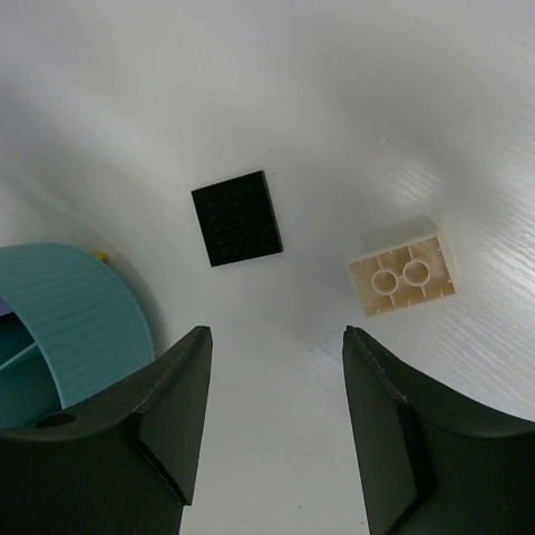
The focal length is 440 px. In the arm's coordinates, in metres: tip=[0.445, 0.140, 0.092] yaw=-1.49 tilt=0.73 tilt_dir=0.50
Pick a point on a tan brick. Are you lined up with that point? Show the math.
Tan brick: at (402, 274)
Where the gripper would land, going straight down: (344, 275)
Gap right in the picture ≈ 0.034 m
Gap up in the picture ≈ 0.007 m
Picture right, in the arm's axes = (cos(yaw), sin(yaw)) = (cos(-1.49), sin(-1.49)) = (0.081, -0.997)
Picture up, in the arm's axes = (-sin(yaw), cos(yaw)) = (0.997, 0.081)
Move = gap right × picture right + gap up × picture up = 0.034 × (0.081, -0.997) + 0.007 × (0.997, 0.081) = (0.010, -0.033) m
Goal = tip + move = (0.445, 0.140) + (0.010, -0.033) = (0.455, 0.107) m
Length of the move = √(0.010² + (-0.033)²) = 0.034 m
Lined up (within 0.02 m)? 0.034 ≥ 0.02, so no
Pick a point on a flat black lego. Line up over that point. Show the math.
Flat black lego: at (241, 219)
Where the gripper would land, going straight down: (344, 275)
Gap right in the picture ≈ -0.061 m
Gap up in the picture ≈ 0.031 m
Picture right, in the arm's axes = (cos(yaw), sin(yaw)) = (cos(-1.49), sin(-1.49)) = (0.081, -0.997)
Picture up, in the arm's axes = (-sin(yaw), cos(yaw)) = (0.997, 0.081)
Move = gap right × picture right + gap up × picture up = -0.061 × (0.081, -0.997) + 0.031 × (0.997, 0.081) = (0.026, 0.063) m
Goal = tip + move = (0.445, 0.140) + (0.026, 0.063) = (0.471, 0.203) m
Length of the move = √(0.026² + 0.063²) = 0.068 m
Already lined up (within 0.02 m)? 0.068 ≥ 0.02, so no
